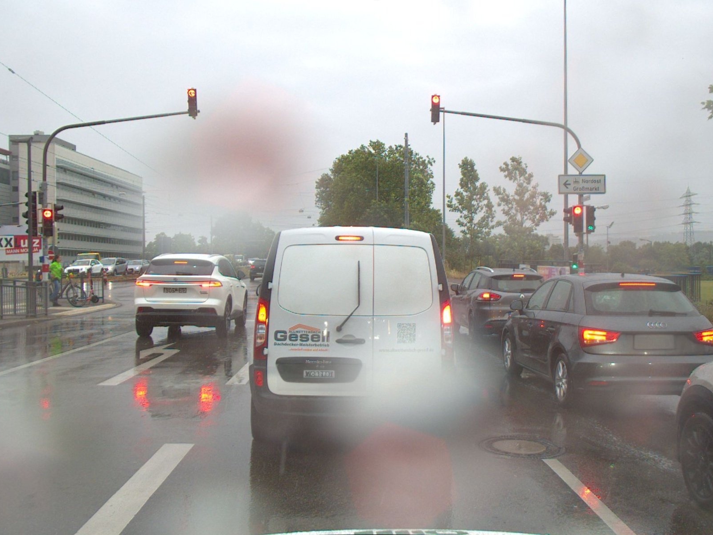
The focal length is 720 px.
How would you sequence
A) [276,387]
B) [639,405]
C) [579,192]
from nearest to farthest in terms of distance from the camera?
[276,387], [639,405], [579,192]

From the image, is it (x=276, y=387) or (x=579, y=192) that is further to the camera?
(x=579, y=192)

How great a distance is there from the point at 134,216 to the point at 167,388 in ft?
10.8

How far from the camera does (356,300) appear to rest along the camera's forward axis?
5.75 m

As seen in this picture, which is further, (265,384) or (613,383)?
(613,383)

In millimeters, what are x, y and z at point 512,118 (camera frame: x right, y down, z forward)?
(5050, -4592, 23133)

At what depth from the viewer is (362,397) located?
571 centimetres

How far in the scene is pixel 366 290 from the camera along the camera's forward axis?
575 centimetres

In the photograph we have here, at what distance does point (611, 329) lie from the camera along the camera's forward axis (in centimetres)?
732

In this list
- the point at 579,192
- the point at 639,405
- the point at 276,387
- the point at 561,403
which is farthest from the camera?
the point at 579,192

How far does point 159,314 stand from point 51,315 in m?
7.88

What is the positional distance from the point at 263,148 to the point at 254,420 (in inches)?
80.4

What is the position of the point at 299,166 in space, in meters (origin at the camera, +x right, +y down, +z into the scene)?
(-0.45, -0.77, 5.77)

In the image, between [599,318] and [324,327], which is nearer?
[324,327]

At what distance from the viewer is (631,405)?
744cm

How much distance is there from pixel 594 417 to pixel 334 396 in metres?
2.98

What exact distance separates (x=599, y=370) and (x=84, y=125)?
1994 cm

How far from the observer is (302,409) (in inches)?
223

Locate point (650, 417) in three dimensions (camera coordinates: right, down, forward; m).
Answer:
(2.94, 1.43, 7.12)

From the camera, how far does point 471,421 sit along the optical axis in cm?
566

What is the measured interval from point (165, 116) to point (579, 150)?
13.3m

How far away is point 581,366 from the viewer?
287 inches

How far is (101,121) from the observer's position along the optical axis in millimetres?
22672
